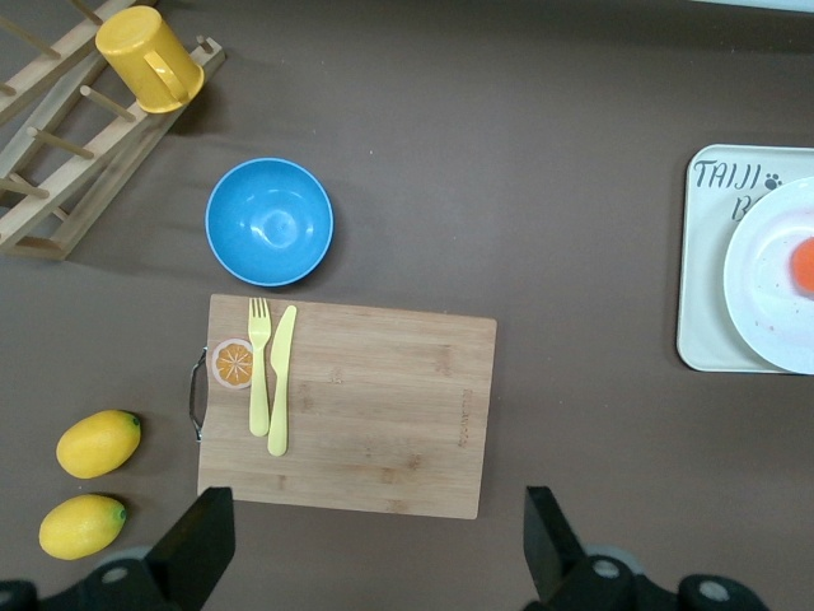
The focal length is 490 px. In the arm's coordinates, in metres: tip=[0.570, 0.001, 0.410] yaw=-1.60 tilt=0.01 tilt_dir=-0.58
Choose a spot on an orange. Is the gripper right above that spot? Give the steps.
Orange: at (233, 353)
Going straight down, the gripper lands at: (400, 338)
Error right in the picture ~ -0.191 m
Error up in the picture ~ -0.014 m
Picture right, in the arm's axes = (cos(yaw), sin(yaw)) = (cos(-1.60), sin(-1.60)) = (-0.029, -1.000)
Picture up, in the arm's axes = (-sin(yaw), cos(yaw)) = (1.000, -0.029)
Move = error right * picture right + error up * picture up = -0.191 * (-0.029, -1.000) + (-0.014) * (1.000, -0.029) = (-0.008, 0.191) m
New position = tip + move = (0.570, 0.001) + (-0.008, 0.191) = (0.562, 0.192) m
Distance to move = sqrt((-0.008)**2 + 0.191**2) = 0.191 m
Lined up (within 0.02 m)? 0.191 >= 0.02, so no
